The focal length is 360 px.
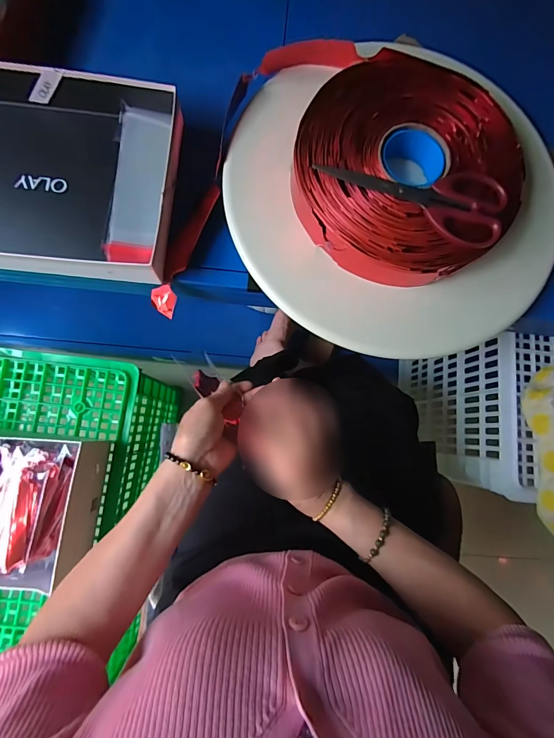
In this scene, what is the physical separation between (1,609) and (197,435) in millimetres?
529

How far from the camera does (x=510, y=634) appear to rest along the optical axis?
296 mm

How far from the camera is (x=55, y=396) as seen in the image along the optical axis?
2.071ft

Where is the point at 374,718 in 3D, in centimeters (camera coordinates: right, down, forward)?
(5.3, 18.9, 19.6)

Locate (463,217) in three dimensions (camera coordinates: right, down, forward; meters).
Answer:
(0.198, -0.161, 0.385)

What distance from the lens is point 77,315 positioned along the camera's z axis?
0.94 m

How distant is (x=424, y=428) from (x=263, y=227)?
0.58m

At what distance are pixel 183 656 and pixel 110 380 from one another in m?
0.50

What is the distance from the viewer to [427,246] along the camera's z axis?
1.251 ft

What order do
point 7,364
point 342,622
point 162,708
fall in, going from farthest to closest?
point 7,364 > point 342,622 > point 162,708

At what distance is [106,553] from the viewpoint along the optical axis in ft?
1.04

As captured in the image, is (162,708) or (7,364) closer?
(162,708)

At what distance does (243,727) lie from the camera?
18.8cm

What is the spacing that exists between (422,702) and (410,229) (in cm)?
38.9

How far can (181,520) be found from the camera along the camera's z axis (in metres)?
0.34

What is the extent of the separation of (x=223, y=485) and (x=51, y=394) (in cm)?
36.9

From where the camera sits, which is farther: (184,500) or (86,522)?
(86,522)

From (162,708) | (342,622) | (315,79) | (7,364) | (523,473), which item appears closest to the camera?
(162,708)

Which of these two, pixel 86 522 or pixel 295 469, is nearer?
pixel 295 469

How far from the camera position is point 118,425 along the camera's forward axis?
0.62 metres

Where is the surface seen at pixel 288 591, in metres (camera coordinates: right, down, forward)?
(0.010, 0.181, 0.295)

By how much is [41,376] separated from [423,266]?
0.63 metres

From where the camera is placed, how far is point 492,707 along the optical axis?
0.802 feet
